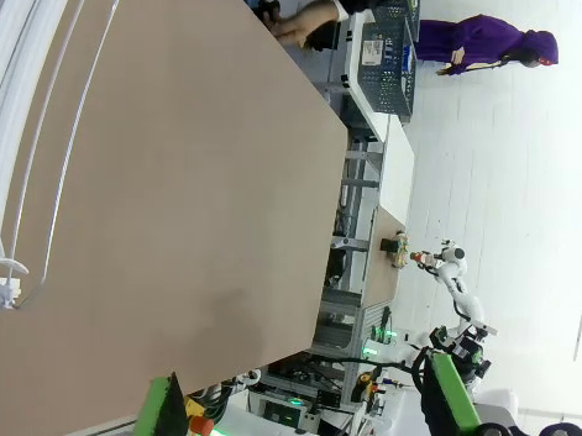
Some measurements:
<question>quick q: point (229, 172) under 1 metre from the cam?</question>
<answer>Yes.</answer>
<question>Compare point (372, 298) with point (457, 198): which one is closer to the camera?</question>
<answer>Point (372, 298).</answer>
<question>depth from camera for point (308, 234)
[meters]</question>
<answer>1.00 metres.</answer>
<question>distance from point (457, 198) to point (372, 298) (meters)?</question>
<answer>1.85 metres.</answer>
